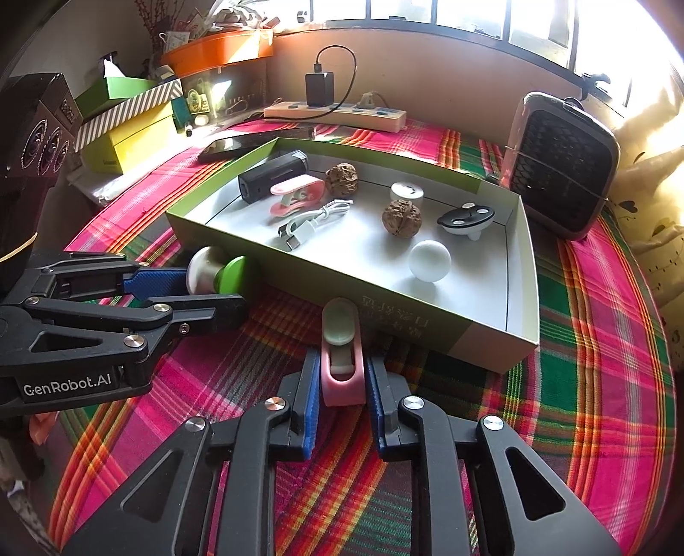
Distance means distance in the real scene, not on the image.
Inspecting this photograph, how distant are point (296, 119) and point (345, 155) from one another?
9.93 inches

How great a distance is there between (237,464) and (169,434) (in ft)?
0.272

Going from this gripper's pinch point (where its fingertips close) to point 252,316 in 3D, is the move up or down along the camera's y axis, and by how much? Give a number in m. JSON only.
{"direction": "up", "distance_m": 0.019}

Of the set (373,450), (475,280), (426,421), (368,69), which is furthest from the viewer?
(368,69)

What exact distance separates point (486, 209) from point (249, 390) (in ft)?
0.661

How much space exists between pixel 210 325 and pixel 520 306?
163 millimetres

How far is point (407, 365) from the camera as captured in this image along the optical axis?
12.6cm

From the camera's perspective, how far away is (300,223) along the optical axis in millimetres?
177

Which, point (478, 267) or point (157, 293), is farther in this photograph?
point (478, 267)

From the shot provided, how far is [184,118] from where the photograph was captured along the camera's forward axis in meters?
0.459

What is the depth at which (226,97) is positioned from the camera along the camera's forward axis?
0.427 m

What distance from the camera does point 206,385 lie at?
0.385ft

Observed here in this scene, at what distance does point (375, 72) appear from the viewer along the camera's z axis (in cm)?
40.3

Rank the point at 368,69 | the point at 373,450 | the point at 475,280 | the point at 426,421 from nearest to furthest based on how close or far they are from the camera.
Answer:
the point at 426,421
the point at 373,450
the point at 475,280
the point at 368,69

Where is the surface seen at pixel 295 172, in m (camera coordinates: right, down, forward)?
(-0.040, -0.102, 0.217)

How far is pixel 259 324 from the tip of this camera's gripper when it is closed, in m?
0.050

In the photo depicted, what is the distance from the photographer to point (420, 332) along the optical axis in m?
0.120

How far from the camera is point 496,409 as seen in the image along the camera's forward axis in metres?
0.107

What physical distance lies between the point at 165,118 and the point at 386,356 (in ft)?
1.811

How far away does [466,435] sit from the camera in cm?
6.4

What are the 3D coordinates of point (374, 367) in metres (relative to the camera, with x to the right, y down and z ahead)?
(0.013, 0.031, 0.099)

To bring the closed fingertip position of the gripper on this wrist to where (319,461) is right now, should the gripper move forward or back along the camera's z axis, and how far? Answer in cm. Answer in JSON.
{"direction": "back", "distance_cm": 3.2}

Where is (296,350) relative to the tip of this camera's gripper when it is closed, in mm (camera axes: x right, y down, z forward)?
(-24, -4, 2)

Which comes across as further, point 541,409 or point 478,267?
point 478,267

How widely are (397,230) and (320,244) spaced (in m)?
0.053

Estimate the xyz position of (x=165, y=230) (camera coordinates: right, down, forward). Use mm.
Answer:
(-160, -52, 200)
